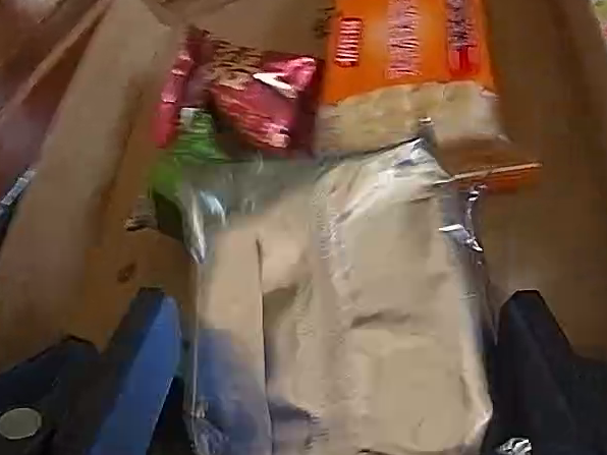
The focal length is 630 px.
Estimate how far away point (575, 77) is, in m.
0.18
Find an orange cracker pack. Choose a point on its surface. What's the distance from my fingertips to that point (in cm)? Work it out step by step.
Where the fingertips would meet: pixel (340, 307), depth ≈ 12.9 cm
Orange cracker pack: pixel (409, 55), depth ≈ 19.6 cm
Ahead = object depth - fingertip depth = 19.6 - 12.9 = 6.7 cm
Right of the fingertips ≈ 2.3 cm
Down from the fingertips ≈ -6.2 cm
Distance = √(ahead² + right² + down²) = √(6.7² + 2.3² + (-6.2)²) = 9.4 cm
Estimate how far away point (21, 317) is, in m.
0.20
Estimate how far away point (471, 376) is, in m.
0.10
